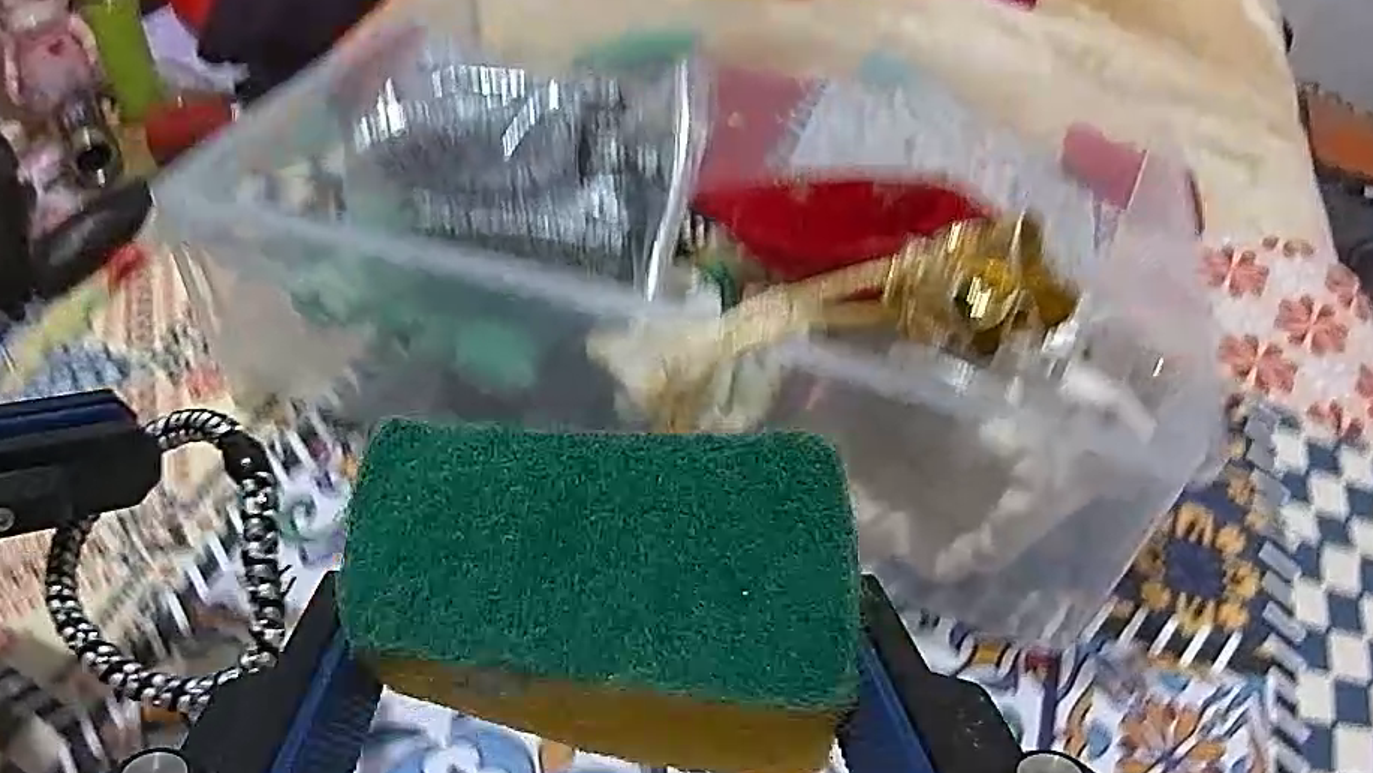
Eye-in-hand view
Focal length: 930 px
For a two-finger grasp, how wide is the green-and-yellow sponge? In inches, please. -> 1.5 inches
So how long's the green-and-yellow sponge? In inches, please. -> 2.3 inches
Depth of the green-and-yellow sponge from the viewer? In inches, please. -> 3.9 inches
